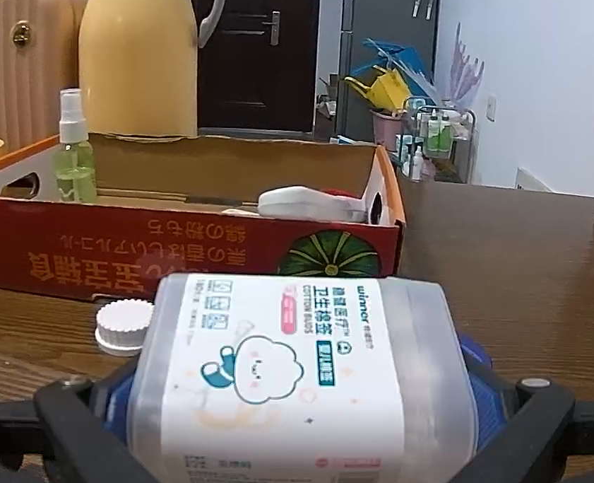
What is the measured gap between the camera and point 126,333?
275 millimetres

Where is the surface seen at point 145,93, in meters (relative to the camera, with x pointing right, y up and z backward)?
(-0.162, 0.156, -0.528)

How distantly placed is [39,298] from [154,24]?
0.322 m

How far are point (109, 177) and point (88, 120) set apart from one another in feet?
0.237

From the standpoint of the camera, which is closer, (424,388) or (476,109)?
(424,388)

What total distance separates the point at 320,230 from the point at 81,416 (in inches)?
8.62

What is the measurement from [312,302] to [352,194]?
1.276 feet

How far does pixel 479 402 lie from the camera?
0.108 metres

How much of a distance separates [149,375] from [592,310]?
0.349 meters

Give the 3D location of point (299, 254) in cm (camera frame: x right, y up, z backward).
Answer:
(0.2, -0.7, -29.7)

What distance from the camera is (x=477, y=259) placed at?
0.431 meters

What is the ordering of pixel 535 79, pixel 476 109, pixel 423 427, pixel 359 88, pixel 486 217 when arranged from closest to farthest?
pixel 423 427, pixel 486 217, pixel 535 79, pixel 476 109, pixel 359 88

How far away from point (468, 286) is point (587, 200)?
378 millimetres

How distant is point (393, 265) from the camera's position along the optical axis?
296mm

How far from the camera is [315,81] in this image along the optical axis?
14.639 feet

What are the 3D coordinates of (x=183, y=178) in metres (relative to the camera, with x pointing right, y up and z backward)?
(-0.116, 0.064, -0.524)

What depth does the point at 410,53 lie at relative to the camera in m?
2.585

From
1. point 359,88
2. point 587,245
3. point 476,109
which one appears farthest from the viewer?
point 359,88

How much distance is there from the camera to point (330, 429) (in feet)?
0.334

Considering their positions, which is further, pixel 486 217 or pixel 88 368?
pixel 486 217

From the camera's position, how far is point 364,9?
2807 millimetres

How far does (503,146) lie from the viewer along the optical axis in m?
1.673

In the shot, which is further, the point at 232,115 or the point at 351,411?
the point at 232,115
